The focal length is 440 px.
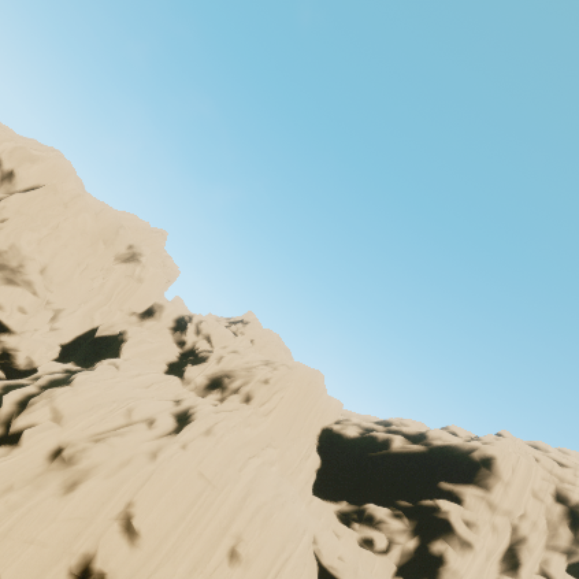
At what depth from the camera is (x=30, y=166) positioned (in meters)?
33.7

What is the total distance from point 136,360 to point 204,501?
667 inches

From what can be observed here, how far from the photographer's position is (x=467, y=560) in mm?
32618

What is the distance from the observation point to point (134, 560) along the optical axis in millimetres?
21147

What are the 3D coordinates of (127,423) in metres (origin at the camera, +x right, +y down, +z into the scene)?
(-10.90, 9.00, 28.22)

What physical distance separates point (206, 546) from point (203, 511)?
5.63ft

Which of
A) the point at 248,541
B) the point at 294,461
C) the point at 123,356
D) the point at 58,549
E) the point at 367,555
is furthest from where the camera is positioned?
the point at 123,356

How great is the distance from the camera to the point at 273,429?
115 feet

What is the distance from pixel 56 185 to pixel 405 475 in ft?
123

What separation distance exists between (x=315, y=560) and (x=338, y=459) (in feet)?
42.7

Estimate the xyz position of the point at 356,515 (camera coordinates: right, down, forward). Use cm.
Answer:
(494, 1741, 3414)

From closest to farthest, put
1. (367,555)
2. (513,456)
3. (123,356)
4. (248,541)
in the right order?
(248,541), (367,555), (513,456), (123,356)

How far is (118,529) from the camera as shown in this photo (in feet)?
71.4

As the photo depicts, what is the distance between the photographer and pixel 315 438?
139 feet

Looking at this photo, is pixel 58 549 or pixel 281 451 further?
pixel 281 451

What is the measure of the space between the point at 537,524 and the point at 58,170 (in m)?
47.8

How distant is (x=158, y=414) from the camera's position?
29503 mm

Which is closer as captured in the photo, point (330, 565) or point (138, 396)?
point (330, 565)

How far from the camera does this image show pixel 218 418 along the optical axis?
97.2 feet

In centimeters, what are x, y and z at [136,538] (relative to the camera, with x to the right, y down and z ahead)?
(-799, 1287, 2178)

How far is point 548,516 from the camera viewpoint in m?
36.0

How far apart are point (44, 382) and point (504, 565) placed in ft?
123

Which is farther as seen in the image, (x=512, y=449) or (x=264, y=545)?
(x=512, y=449)
